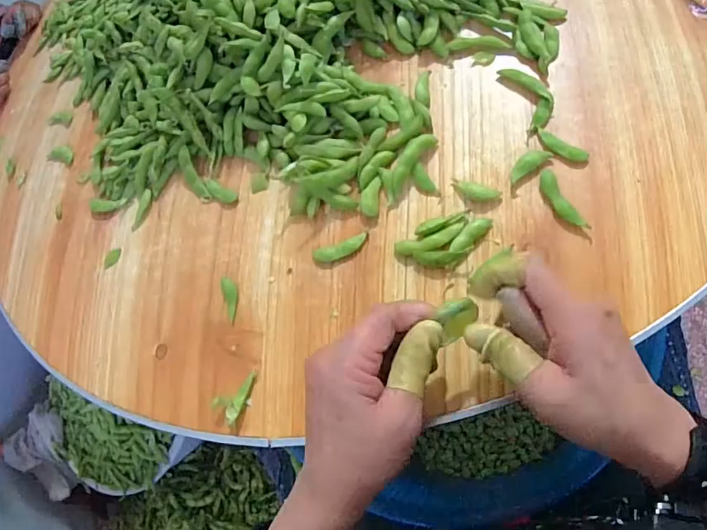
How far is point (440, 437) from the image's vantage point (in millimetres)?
545

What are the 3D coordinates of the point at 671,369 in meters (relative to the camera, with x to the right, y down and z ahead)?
(0.341, 0.108, 0.463)

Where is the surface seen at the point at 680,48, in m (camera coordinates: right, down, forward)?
(0.279, -0.209, 0.360)

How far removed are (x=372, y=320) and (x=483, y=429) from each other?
12.52 inches

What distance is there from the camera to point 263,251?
0.392m

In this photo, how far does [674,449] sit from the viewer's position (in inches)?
8.36

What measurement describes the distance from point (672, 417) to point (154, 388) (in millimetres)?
371

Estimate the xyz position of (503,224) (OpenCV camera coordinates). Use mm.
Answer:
(105, -30, 349)

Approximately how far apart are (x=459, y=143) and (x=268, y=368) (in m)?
0.220

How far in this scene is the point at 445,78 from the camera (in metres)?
0.403

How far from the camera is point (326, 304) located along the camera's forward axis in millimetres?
364

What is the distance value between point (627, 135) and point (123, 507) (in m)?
1.335

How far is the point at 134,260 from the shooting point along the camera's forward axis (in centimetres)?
43.0

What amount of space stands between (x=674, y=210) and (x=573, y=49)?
0.556ft

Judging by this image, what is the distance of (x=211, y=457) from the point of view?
986 mm

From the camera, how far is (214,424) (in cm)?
35.5

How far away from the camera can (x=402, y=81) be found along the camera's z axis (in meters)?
0.411

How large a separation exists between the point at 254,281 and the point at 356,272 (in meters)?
0.081
